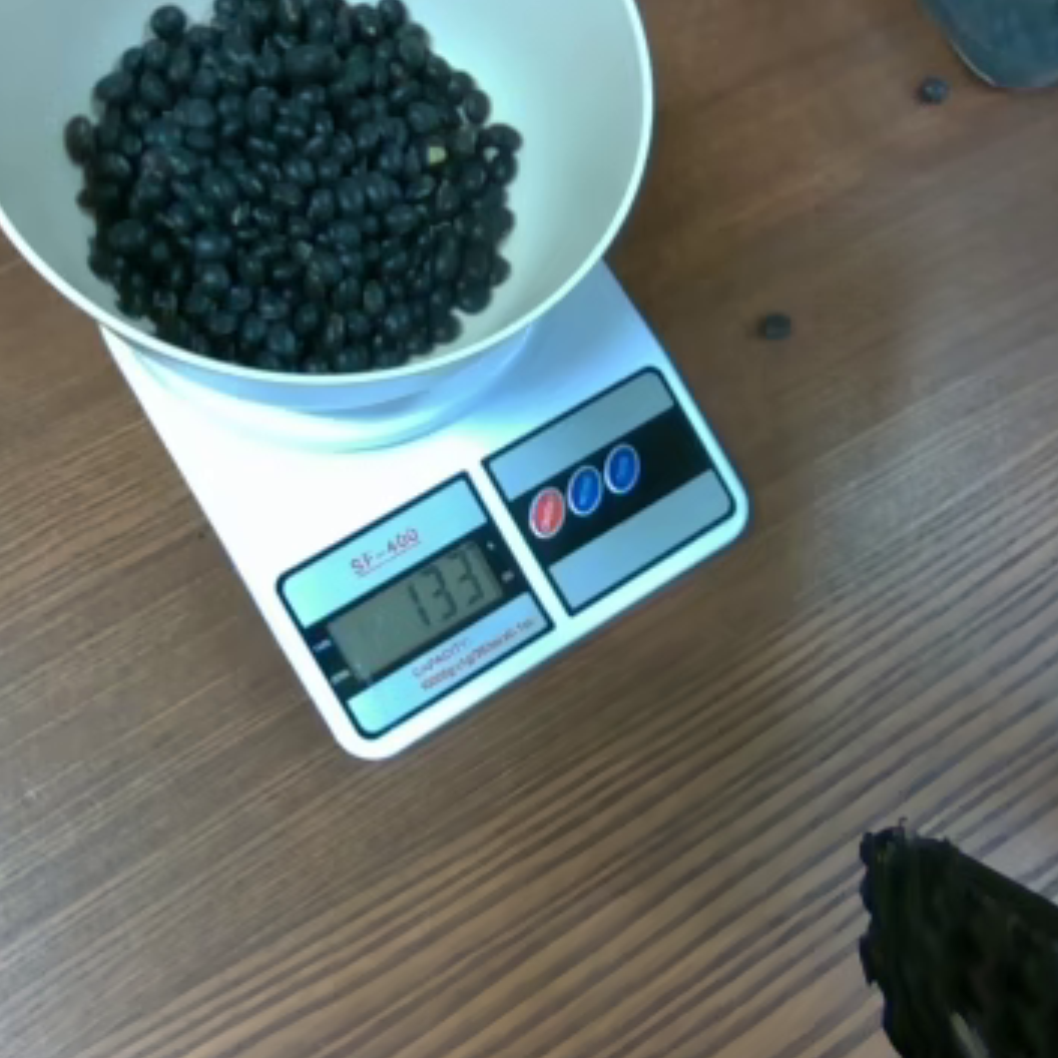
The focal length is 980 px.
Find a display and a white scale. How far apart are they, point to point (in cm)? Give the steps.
Display: at (446, 593), depth: about 29.6 cm
White scale: at (446, 530), depth: about 29.5 cm
Gap in the image plane: about 1.9 cm
Depth gap = 29.6 - 29.5 = 0.1 cm
Total distance = sqrt(gap in the image plane^2 + depth gap^2) = sqrt(1.9^2 + 0.1^2) = 1.9 cm
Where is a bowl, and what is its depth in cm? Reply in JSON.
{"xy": [554, 52], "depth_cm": 27.4}
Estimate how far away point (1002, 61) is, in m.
0.370
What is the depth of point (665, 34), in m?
0.370
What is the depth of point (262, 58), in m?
0.278
